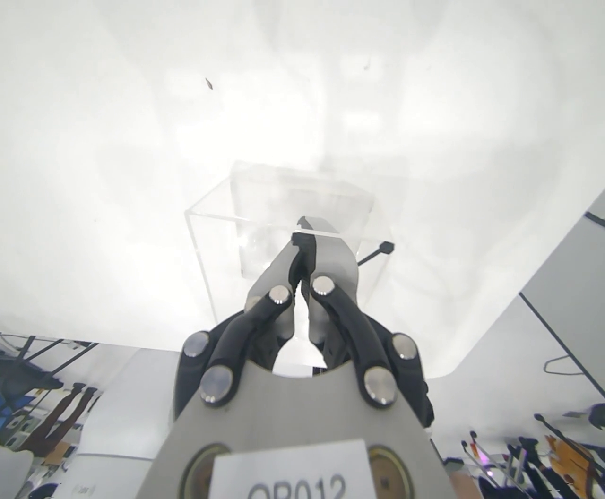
In this image, the depth of point [107, 413] is roughly 15.6 inches.
Point [119, 418] has a depth from the camera of 15.4 inches.
Point [455, 428] appears at a camera distance of 98.6 inches.
Point [142, 423] and point [529, 393] differ in depth, and the closer of them is point [142, 423].
Relative to the camera, point [196, 269] sits at a depth of 7.0 inches.
